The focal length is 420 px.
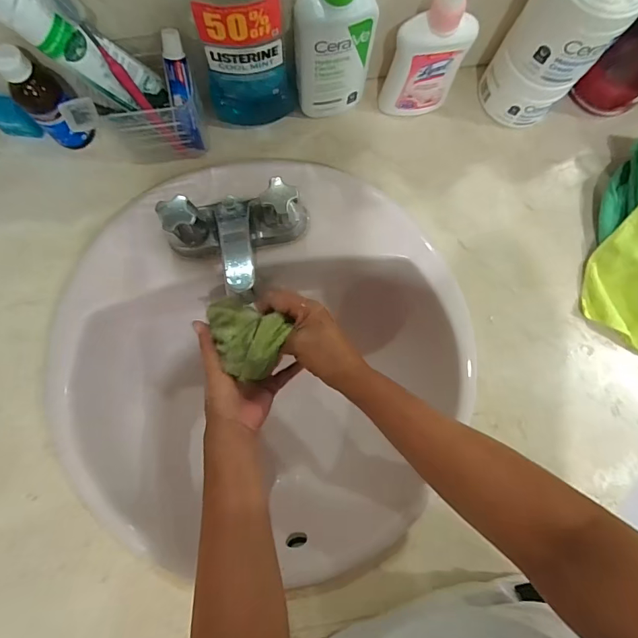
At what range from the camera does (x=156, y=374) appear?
21.65 inches

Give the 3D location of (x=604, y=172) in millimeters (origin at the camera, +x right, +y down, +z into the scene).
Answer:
(357, -183, 520)

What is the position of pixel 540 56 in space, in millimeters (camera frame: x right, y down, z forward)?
(223, -264, 418)

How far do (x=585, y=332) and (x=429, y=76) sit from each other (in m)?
0.342

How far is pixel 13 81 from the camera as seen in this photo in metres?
0.391

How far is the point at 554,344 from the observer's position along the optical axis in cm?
48.1

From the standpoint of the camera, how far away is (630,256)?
18.48 inches

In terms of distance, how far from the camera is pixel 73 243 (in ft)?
1.561

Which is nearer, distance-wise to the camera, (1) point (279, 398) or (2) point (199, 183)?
(2) point (199, 183)

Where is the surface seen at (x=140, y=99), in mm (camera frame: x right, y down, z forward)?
(-186, -228, 432)

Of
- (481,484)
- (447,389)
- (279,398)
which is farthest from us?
(279,398)

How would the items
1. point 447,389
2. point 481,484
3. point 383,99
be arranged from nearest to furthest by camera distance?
point 481,484
point 447,389
point 383,99

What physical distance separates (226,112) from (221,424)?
0.356 meters

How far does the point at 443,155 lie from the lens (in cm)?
50.7

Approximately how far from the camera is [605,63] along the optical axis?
1.585 feet

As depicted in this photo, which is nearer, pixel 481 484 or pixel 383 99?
pixel 481 484

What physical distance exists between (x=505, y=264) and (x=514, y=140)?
15.7 cm

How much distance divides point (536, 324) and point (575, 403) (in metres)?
0.100

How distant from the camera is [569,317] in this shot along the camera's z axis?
49.2 cm

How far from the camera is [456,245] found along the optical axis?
0.496 meters

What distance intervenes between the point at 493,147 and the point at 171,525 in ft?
1.953

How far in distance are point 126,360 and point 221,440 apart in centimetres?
18.2

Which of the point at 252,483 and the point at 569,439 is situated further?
the point at 569,439
